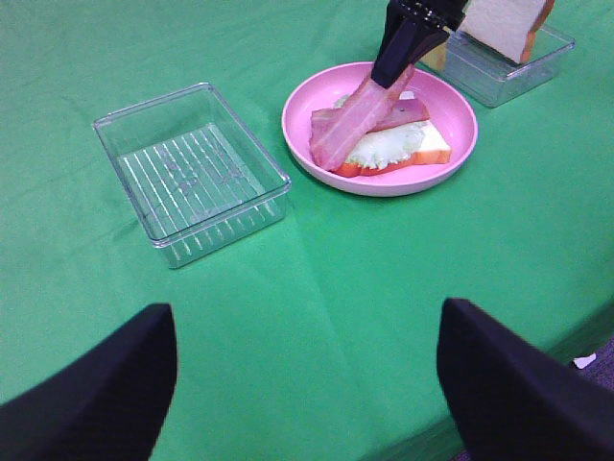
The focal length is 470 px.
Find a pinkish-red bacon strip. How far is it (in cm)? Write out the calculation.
Pixel: (369, 105)
Edge pixels: (347, 99), (375, 125)
Apparent span = sqrt((375 - 347)^2 + (125 - 99)^2) = 38 px
True span: about 4.0 cm
Distance = focal length * true span / apparent span = 470 * 4.0 / 38 = 49.5 cm
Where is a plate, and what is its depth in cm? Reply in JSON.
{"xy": [453, 115], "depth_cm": 54.0}
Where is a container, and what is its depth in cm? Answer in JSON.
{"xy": [203, 184], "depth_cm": 49.7}
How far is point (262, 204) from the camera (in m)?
0.43
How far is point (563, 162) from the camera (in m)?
0.51
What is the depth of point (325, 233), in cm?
45.3
